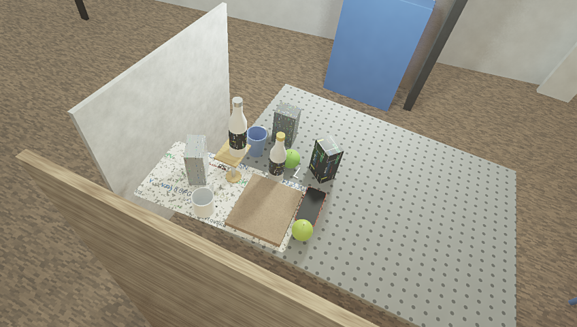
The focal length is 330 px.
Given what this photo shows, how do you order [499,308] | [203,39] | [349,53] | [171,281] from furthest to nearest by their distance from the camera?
[349,53], [203,39], [499,308], [171,281]

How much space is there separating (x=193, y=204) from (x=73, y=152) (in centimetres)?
142.2

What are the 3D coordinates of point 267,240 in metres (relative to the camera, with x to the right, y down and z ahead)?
(-0.070, 0.259, 1.117)

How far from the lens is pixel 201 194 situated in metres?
1.18

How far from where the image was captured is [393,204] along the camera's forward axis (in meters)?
1.29

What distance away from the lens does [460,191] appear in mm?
1364

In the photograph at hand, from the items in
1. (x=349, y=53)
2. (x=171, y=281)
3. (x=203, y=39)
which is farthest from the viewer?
(x=349, y=53)

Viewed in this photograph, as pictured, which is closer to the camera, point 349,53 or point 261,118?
point 261,118

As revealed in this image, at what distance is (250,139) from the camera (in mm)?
1270

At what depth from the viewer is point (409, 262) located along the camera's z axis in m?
1.14

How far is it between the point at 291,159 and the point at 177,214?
923mm

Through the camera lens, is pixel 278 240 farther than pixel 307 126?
No

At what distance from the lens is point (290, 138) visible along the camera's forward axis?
1.37 m

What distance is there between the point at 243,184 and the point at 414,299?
2.316ft

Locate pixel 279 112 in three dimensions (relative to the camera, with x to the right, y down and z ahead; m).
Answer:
(-0.036, -0.197, 1.295)

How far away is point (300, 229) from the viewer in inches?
43.40

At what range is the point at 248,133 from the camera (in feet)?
4.28

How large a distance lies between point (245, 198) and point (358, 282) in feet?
1.57

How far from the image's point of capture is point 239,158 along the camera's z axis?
115.1 cm

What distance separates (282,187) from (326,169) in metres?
0.18

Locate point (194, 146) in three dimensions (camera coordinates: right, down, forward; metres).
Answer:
(-0.325, -0.058, 1.148)

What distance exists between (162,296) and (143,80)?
2.578ft
